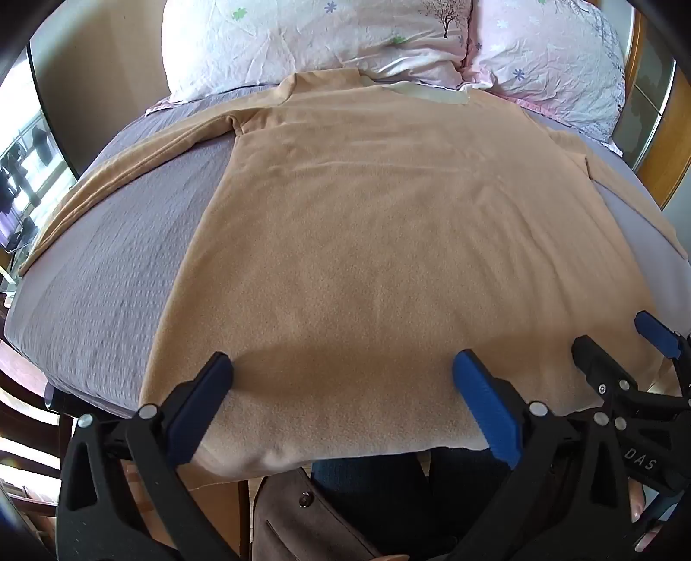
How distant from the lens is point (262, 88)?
317 mm

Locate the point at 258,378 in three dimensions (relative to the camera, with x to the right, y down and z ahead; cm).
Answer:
(-3.9, 4.3, 10.8)

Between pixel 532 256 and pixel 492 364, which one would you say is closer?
pixel 492 364

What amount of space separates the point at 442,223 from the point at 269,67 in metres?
0.364

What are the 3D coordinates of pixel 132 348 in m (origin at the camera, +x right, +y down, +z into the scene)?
(-0.124, 0.039, 0.113)

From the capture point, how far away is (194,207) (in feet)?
0.562

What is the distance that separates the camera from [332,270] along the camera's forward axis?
13.8 centimetres

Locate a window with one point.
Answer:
(22,173)

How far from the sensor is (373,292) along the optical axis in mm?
132

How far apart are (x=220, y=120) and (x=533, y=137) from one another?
0.383 meters

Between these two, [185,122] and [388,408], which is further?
[185,122]

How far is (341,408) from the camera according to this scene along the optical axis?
0.335 feet

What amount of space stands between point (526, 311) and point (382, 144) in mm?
174

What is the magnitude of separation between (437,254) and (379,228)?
3.7 cm

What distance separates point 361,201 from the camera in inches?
6.55

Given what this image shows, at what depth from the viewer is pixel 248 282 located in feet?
0.439

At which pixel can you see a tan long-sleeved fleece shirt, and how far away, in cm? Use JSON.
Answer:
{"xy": [380, 242], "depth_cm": 14.9}

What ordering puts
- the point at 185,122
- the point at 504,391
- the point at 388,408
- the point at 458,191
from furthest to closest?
1. the point at 185,122
2. the point at 458,191
3. the point at 388,408
4. the point at 504,391

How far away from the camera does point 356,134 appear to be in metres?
0.214
